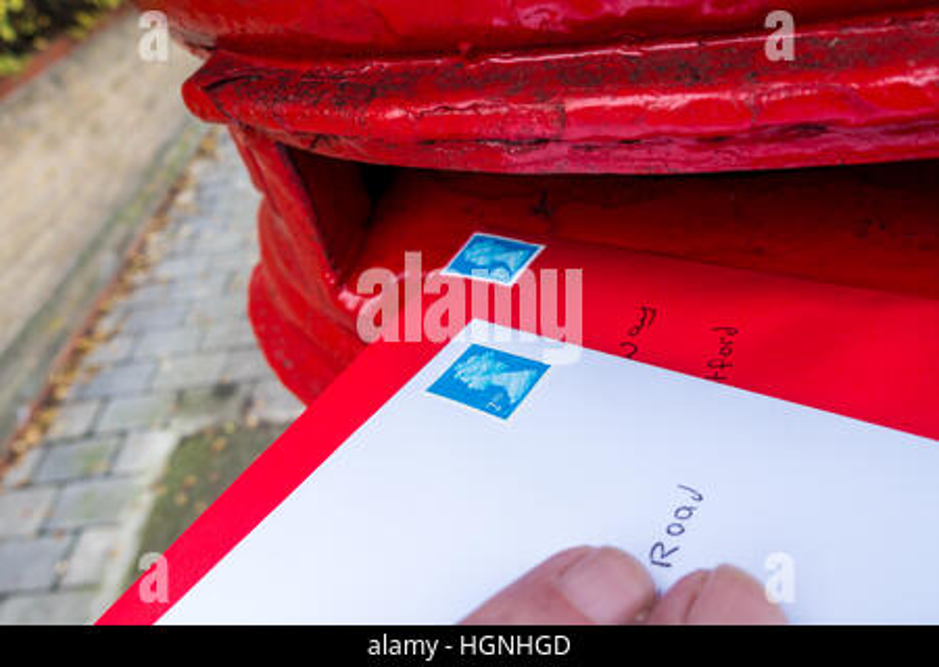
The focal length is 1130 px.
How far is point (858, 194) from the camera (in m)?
0.310
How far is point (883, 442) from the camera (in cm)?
23.0
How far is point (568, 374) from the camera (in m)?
0.263
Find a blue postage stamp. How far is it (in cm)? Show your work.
Position in the image: (489, 380)
Edges: (428, 388), (543, 374)
Apparent size = √((543 - 428)² + (388 - 374)²) = 116 px
Physical size ≈ 2.7 cm
Depth = focal length · physical size / apparent size = 1130 · 2.7 / 116 = 26.3 cm
